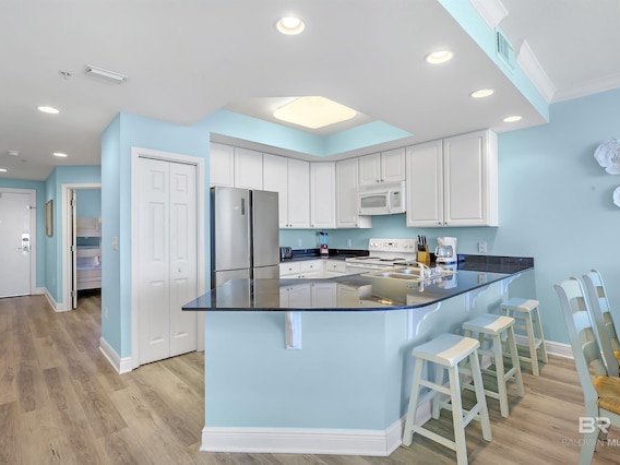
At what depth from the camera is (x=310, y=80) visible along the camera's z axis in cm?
230

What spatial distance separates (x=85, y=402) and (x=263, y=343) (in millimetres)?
1626

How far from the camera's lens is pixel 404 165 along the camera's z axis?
4199 mm

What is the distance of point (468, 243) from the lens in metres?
3.97

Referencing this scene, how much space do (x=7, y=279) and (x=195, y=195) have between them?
219 inches

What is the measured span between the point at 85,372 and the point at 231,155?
2629 mm

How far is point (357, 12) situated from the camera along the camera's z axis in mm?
1622

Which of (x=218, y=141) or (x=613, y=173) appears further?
(x=218, y=141)

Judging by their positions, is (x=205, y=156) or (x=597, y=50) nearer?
(x=597, y=50)

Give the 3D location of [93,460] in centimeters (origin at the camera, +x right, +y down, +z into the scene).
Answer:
(-119, 125, 186)

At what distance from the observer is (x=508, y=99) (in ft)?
9.09

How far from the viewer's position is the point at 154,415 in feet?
7.52

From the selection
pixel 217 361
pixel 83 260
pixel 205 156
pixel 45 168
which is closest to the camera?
pixel 217 361

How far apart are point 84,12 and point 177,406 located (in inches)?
95.1

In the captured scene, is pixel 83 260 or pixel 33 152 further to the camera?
pixel 83 260

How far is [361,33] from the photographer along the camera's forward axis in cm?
179

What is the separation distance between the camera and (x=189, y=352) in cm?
346

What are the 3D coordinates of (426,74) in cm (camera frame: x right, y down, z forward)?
(77, -104, 228)

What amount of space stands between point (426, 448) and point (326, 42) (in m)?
2.31

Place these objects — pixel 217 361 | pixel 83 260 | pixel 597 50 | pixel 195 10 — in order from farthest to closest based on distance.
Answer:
pixel 83 260, pixel 597 50, pixel 217 361, pixel 195 10

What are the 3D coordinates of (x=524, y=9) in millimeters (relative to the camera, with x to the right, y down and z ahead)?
(1313, -1368, 2128)

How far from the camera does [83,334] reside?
13.7 ft

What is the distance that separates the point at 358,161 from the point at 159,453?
12.7ft
